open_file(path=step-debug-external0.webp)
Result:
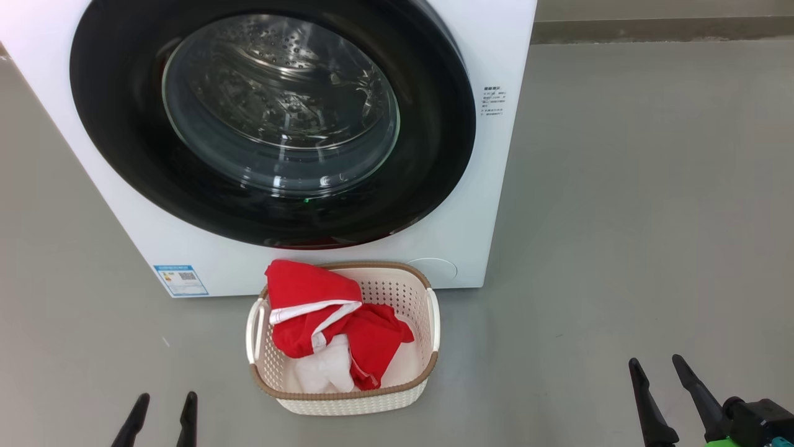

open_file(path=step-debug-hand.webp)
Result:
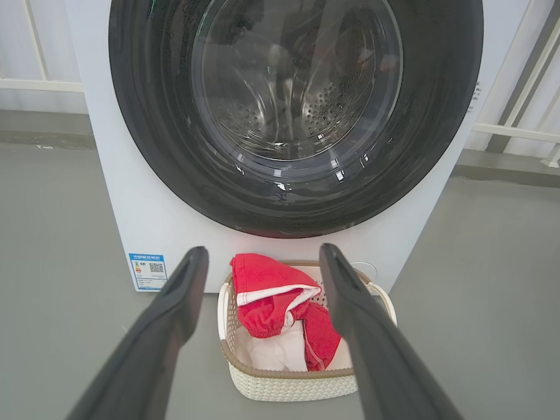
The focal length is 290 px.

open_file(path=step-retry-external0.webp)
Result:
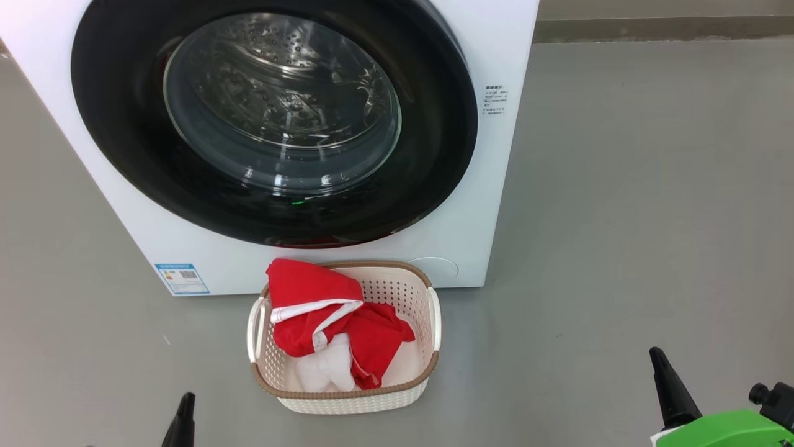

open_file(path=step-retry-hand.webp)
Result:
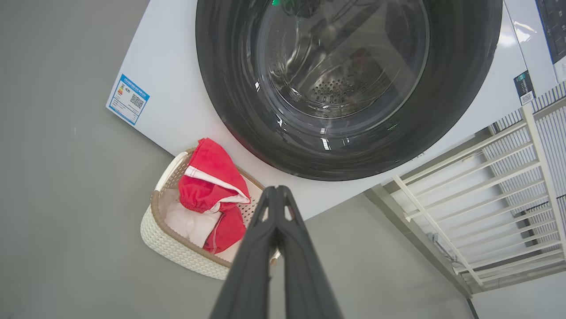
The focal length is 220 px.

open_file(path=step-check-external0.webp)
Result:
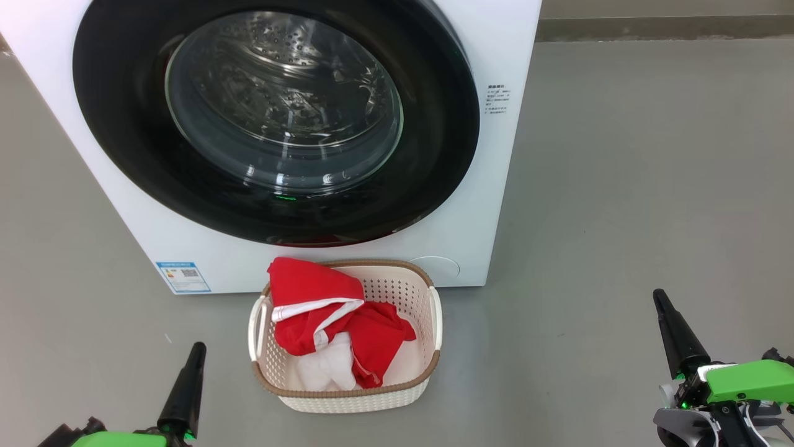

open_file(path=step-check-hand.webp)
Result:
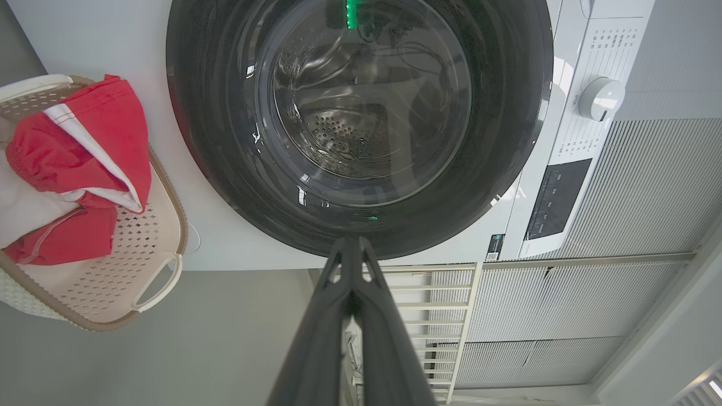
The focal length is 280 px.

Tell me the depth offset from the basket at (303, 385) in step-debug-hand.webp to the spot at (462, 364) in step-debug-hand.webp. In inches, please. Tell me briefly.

Estimated 8.4 in.

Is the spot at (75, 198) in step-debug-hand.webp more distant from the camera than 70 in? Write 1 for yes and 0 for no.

0

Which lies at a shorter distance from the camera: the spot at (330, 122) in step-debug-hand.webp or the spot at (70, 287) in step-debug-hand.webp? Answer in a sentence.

The spot at (330, 122) in step-debug-hand.webp is in front.

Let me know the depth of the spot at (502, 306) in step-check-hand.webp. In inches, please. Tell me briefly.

Roughly 73.4 in from the viewpoint.

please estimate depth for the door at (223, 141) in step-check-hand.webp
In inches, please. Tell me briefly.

About 15.7 in.

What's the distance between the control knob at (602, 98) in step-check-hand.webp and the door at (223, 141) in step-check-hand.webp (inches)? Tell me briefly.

About 20.1 in.

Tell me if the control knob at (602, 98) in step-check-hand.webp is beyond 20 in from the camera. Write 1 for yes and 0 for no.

0

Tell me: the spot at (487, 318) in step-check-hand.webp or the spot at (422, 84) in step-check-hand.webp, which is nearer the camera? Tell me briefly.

Should be the spot at (422, 84) in step-check-hand.webp.

